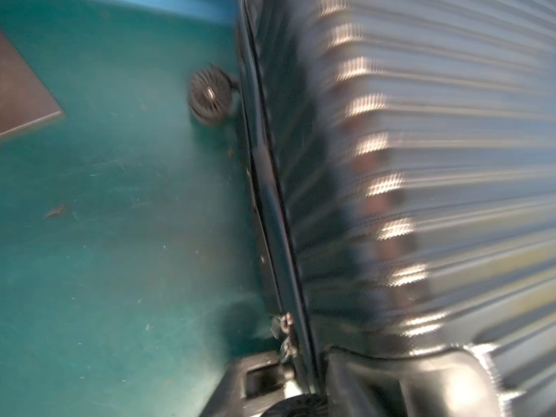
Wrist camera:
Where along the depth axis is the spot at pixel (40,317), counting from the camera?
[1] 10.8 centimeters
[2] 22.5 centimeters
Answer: 2
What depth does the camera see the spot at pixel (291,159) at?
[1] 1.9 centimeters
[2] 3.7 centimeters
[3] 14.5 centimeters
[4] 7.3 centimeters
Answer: 3
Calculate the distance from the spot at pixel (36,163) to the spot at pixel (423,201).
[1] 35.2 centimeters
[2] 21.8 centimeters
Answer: 1
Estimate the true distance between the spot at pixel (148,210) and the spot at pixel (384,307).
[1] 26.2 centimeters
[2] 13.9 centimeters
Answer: 1
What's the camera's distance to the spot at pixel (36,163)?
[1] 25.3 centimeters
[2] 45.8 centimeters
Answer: 1
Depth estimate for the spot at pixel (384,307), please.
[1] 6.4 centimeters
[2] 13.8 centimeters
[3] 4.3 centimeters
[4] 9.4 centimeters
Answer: 4
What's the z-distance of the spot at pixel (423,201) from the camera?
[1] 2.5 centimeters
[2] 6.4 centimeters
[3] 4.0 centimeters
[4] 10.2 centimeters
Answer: 4
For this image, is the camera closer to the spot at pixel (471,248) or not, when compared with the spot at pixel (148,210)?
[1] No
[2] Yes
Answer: 2
